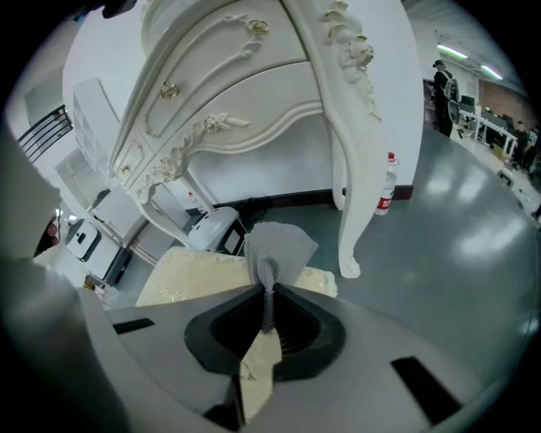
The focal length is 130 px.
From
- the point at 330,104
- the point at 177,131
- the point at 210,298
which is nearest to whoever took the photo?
the point at 210,298

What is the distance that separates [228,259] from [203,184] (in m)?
0.895

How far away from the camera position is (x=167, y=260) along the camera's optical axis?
0.658 ft

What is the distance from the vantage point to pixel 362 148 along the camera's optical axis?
13.8 centimetres

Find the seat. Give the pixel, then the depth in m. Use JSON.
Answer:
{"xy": [199, 275], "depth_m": 0.156}

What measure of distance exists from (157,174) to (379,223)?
0.911m

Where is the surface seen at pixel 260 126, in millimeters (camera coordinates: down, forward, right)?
(-121, 148, -13)

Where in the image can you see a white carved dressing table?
(246, 94)

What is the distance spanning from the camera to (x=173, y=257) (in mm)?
201

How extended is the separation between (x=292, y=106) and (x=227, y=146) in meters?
0.113

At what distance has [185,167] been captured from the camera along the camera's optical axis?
29.1 centimetres

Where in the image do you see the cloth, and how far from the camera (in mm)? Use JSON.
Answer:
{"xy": [275, 246], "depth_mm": 111}

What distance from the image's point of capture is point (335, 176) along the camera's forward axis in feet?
1.675

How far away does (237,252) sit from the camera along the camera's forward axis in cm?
70.0

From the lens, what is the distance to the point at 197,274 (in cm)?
15.8

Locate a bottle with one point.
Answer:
(388, 182)

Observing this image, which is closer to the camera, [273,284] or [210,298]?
[210,298]

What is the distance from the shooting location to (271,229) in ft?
0.398

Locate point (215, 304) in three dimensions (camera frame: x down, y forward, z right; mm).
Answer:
(53, 64, -33)

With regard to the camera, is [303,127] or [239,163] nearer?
[303,127]

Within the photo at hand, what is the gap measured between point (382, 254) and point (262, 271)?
592 millimetres
